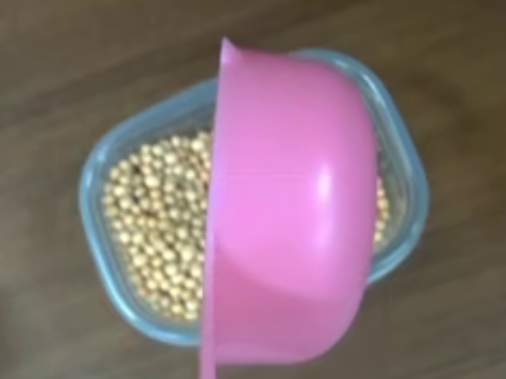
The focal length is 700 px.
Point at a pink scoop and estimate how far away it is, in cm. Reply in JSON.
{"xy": [293, 164], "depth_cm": 13.0}
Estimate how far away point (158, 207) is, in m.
0.348
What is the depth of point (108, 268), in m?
0.334
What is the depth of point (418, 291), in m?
0.389
